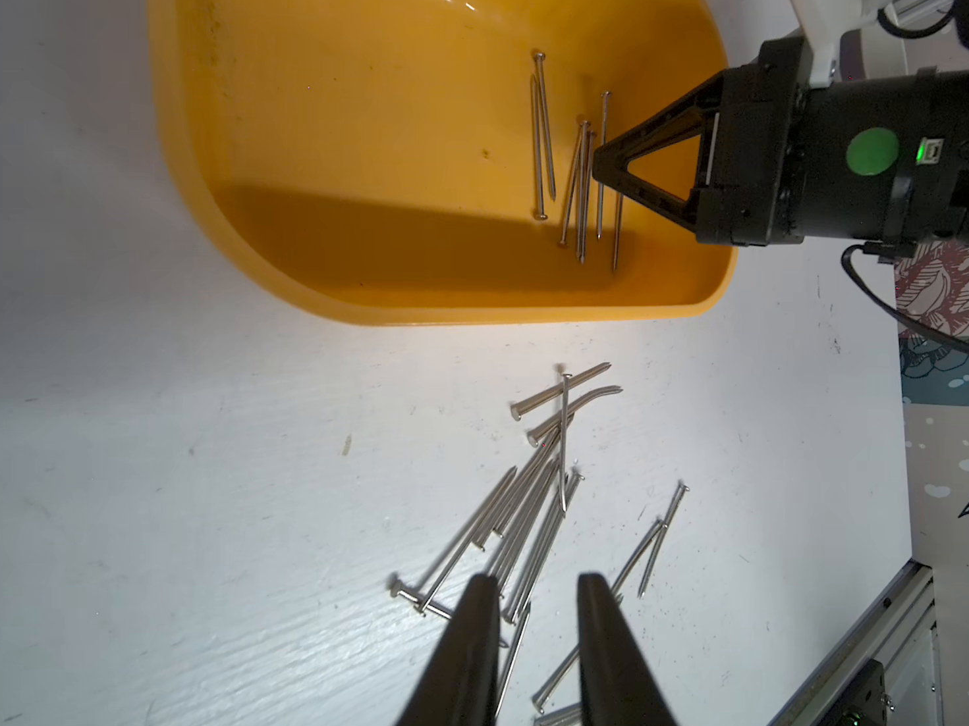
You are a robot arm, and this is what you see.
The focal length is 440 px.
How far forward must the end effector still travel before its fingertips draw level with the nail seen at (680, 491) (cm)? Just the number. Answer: 17.0
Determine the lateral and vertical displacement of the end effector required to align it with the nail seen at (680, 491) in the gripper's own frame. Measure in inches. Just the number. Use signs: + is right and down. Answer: [3.7, 5.5]
